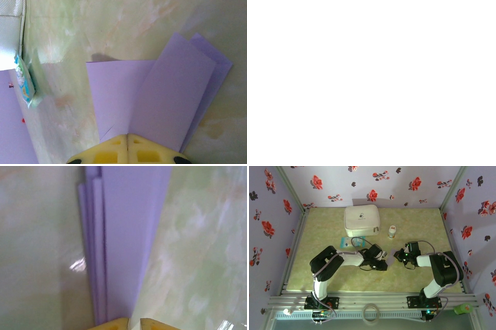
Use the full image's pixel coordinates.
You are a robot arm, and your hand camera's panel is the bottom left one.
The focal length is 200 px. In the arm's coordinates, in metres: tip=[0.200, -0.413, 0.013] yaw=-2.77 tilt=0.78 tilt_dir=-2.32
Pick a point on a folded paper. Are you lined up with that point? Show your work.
Folded paper: at (127, 206)
Where the gripper would land if it went straight down: (132, 314)
Offset right in the image ~ -0.009 m
Offset up in the image ~ 0.050 m
Image right, in the arm's axes = (cos(yaw), sin(yaw)) = (cos(-2.77), sin(-2.77)) = (-0.932, -0.363)
Image up, in the arm's axes = (-sin(yaw), cos(yaw)) = (0.363, -0.932)
Move = offset right * image right + offset up * image up = -0.009 * (-0.932, -0.363) + 0.050 * (0.363, -0.932) = (0.027, -0.043) m
Goal = tip + move = (0.200, -0.413) + (0.027, -0.043) = (0.227, -0.456) m
Length of the move = sqrt(0.027**2 + (-0.043)**2) = 0.051 m
Lined up (within 0.02 m)? 0.051 >= 0.02, so no
